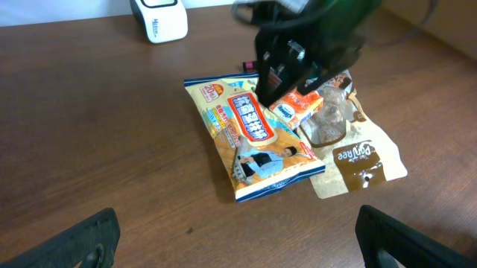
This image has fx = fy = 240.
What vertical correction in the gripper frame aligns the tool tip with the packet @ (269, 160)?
You'd move 103 mm down.

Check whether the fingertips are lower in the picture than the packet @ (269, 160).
Yes.

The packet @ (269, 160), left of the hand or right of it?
Right, as far as I can tell.

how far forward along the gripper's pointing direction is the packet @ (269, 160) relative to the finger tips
Approx. 208 mm.

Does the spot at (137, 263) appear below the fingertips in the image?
Yes.

